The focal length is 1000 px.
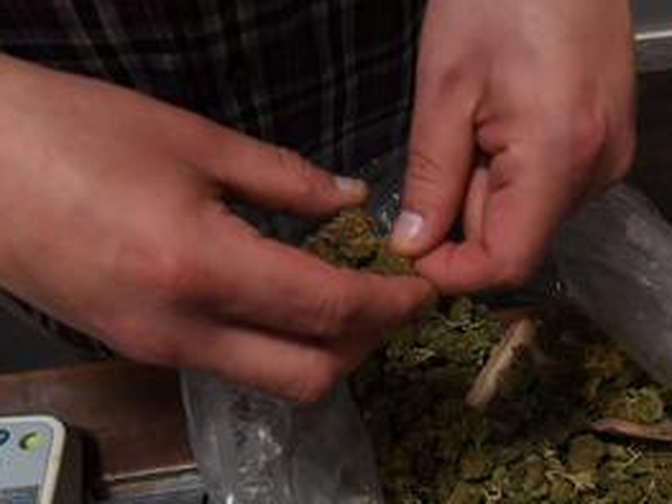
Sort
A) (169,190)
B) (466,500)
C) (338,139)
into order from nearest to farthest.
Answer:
(169,190) < (466,500) < (338,139)

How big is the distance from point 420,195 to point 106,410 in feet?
1.11

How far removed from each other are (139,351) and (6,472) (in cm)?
24

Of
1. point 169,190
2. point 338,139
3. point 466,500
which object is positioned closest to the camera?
point 169,190

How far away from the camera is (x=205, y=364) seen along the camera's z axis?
0.49m

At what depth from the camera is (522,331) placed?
0.71 meters

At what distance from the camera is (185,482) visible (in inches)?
29.4

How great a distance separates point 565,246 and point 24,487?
0.39 m

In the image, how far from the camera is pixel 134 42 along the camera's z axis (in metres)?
0.68

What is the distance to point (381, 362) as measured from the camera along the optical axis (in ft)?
2.39

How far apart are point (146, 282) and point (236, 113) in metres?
0.34

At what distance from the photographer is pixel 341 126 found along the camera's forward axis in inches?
33.4

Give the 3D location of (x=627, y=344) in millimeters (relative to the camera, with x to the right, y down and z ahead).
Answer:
(208, 65, 696)

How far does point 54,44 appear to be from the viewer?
2.23 ft

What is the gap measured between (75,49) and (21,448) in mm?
258

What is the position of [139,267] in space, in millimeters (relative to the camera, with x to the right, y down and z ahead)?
(-82, 7, 450)

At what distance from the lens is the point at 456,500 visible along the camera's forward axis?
0.65m

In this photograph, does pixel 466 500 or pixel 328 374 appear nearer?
pixel 328 374

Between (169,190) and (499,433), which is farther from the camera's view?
(499,433)

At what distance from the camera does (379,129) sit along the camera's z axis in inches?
35.0

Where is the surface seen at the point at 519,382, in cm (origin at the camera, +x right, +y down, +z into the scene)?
(13, 9, 69)

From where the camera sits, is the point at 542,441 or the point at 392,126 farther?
the point at 392,126

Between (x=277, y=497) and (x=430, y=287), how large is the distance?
18 cm
